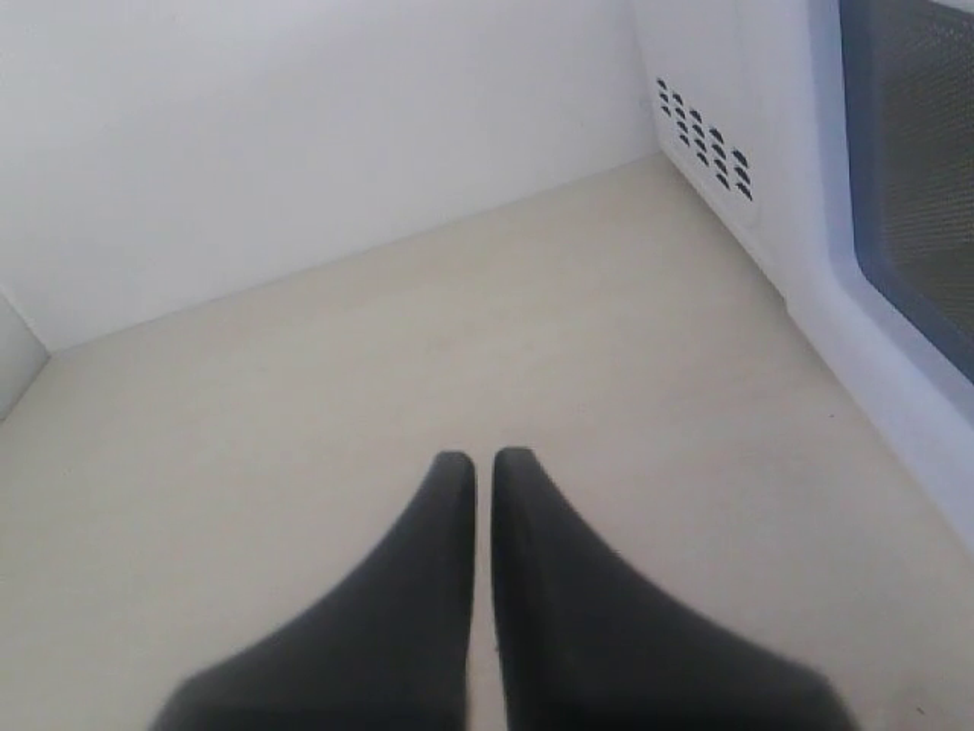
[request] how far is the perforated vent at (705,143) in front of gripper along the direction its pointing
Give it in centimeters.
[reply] 35.5 cm or so.
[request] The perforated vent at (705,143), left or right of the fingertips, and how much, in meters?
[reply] Just about 0.129 m right.
